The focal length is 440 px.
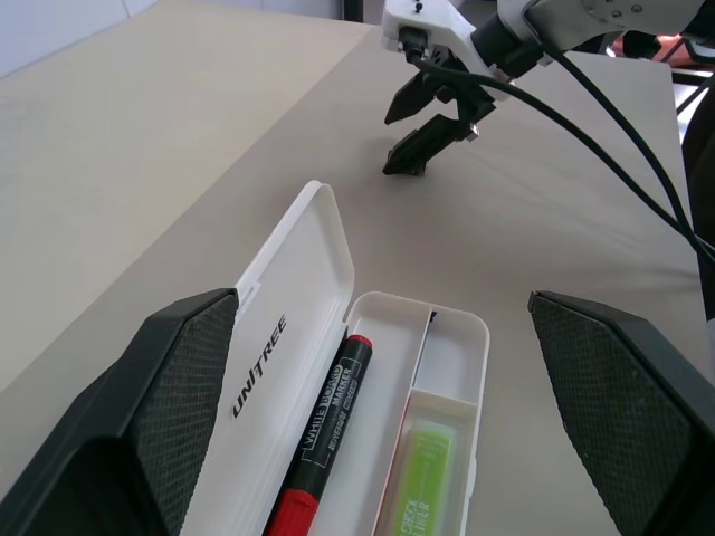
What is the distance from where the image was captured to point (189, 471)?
72 mm

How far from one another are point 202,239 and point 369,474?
194 mm

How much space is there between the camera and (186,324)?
73 millimetres

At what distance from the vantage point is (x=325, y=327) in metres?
0.238

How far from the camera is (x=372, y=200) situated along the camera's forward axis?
1.112ft

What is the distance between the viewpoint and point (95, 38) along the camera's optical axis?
571 mm

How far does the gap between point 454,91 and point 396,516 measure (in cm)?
27.8

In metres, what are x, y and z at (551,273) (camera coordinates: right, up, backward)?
(0.126, -0.002, -0.285)

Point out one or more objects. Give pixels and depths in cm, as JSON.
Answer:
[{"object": "red marker", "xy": [323, 434], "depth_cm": 21.0}, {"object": "lime-green marker", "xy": [423, 486], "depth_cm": 19.9}]

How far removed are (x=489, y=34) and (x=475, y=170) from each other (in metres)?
0.104

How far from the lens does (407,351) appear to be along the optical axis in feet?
0.828

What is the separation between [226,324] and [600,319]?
2.82 inches

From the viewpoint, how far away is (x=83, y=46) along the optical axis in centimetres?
55.3

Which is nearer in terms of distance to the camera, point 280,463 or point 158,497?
point 158,497

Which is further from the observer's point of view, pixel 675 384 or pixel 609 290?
pixel 609 290

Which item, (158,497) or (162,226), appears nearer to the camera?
(158,497)

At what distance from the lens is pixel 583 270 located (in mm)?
286

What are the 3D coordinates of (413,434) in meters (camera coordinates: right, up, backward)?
(0.028, -0.082, -0.218)
